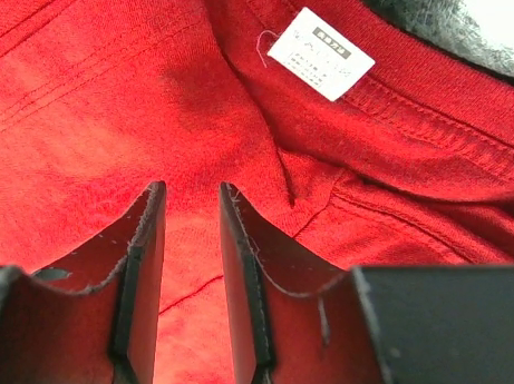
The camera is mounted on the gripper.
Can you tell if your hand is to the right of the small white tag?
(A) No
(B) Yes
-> A
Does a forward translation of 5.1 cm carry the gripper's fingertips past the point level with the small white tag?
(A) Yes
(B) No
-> A
